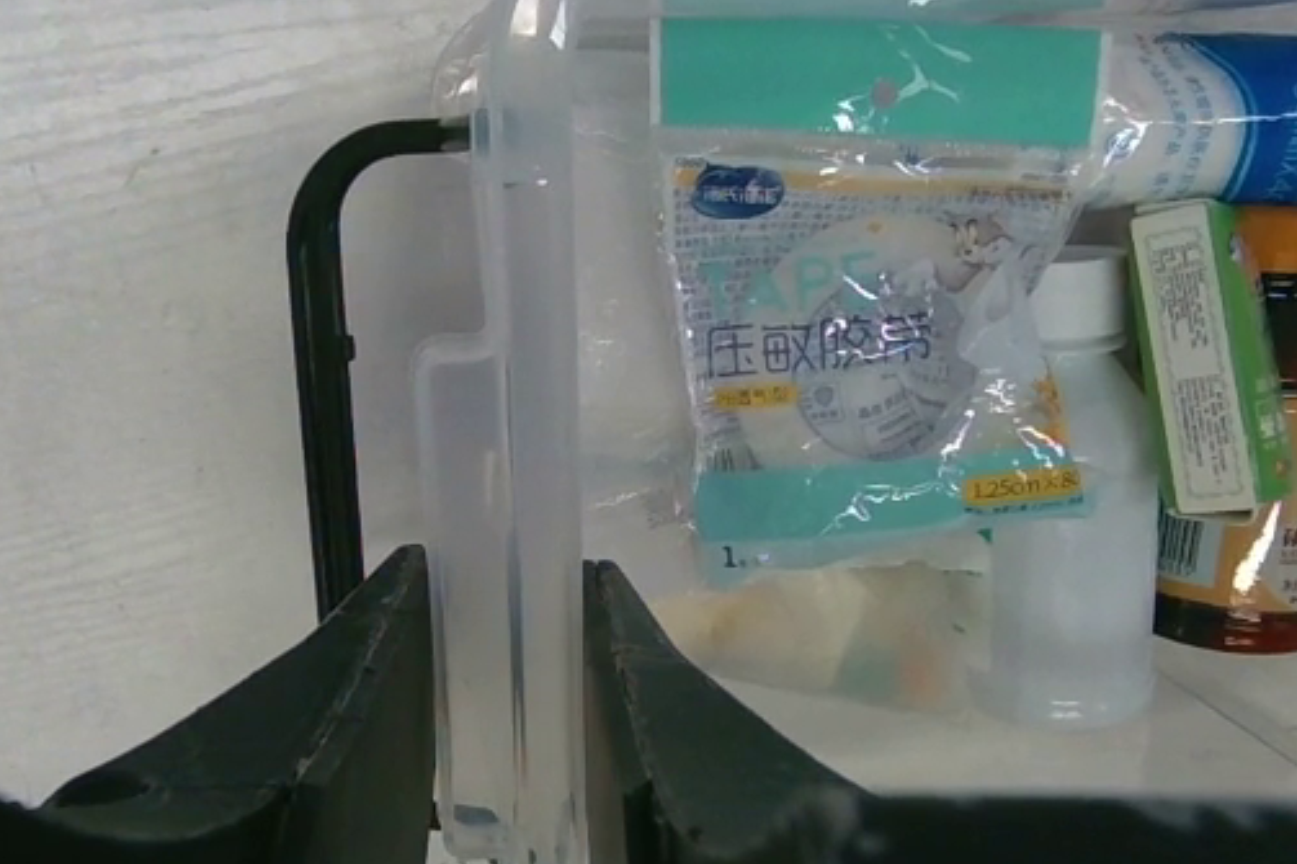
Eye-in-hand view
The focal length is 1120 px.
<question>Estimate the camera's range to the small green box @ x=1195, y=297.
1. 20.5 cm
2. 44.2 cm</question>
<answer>1.</answer>
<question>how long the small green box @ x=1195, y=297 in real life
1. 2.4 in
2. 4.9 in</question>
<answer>1.</answer>
